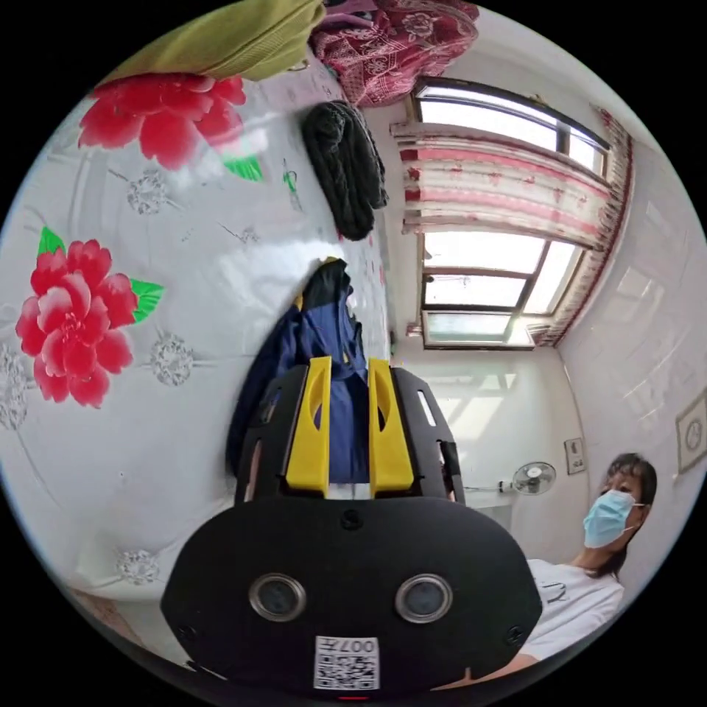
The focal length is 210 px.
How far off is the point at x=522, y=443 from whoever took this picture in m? 1.91
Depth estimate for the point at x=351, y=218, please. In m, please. 0.50
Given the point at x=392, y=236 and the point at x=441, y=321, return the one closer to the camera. point at x=392, y=236
